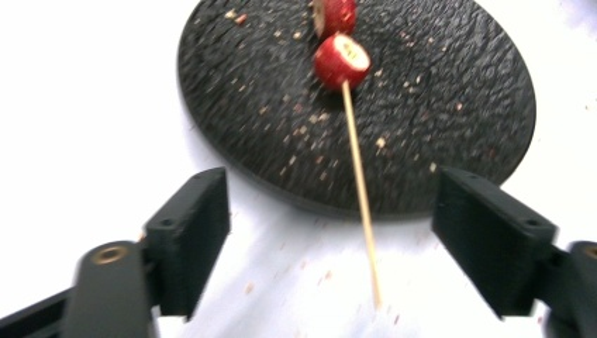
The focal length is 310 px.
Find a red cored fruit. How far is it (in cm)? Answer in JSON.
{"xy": [342, 61], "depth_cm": 17.0}
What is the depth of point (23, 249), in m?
0.136
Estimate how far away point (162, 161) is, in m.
0.162
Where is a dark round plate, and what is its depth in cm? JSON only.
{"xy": [444, 95], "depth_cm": 18.6}
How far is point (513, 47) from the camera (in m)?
0.194
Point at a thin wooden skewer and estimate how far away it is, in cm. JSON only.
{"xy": [356, 165], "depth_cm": 15.2}
